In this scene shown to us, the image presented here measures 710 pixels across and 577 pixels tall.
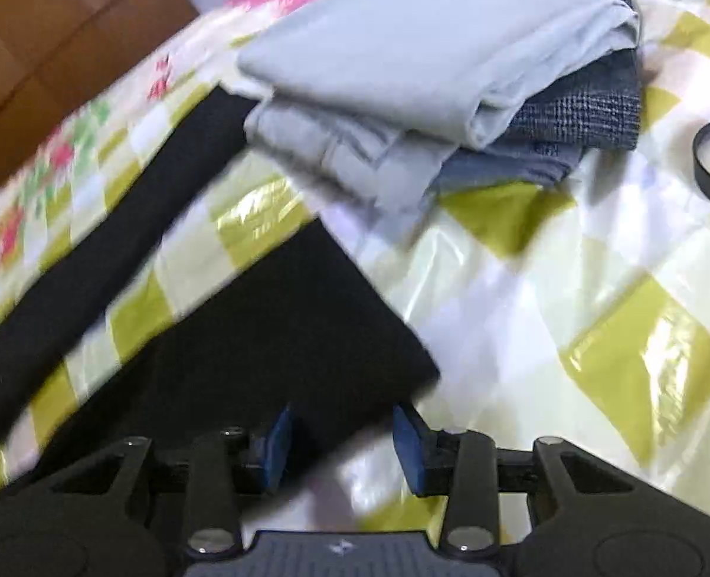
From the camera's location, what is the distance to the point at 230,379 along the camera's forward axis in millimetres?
182

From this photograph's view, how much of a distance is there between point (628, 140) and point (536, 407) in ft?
0.423

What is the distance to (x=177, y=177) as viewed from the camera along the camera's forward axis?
34.2 cm

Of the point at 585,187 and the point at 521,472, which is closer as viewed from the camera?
the point at 521,472

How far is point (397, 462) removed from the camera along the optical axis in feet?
0.505

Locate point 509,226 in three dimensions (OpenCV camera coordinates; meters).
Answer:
(0.072, -0.029, 0.195)

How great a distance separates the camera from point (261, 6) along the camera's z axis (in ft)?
2.101

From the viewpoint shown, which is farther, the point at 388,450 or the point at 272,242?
the point at 272,242

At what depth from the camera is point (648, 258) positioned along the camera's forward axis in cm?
15.6

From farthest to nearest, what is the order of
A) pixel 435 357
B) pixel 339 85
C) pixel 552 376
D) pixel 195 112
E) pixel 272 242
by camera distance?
pixel 195 112, pixel 272 242, pixel 339 85, pixel 435 357, pixel 552 376

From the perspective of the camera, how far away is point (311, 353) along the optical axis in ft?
0.582

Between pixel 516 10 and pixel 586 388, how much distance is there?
0.641 feet

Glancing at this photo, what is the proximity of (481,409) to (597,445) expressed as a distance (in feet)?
0.153

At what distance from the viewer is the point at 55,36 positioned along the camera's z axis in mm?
1513

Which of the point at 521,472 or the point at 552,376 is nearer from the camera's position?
the point at 521,472

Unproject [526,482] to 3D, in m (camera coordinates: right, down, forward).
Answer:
(0.037, 0.041, 0.081)

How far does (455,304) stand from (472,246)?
0.032 meters

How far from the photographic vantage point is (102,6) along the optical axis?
1.556 m

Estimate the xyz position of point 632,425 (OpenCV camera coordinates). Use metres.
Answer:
(0.098, 0.047, 0.126)

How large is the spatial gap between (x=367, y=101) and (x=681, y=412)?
184 millimetres

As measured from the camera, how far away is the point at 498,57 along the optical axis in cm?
17.1

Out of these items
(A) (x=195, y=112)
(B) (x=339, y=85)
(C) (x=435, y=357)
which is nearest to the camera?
(C) (x=435, y=357)

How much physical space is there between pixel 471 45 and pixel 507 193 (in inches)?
3.01
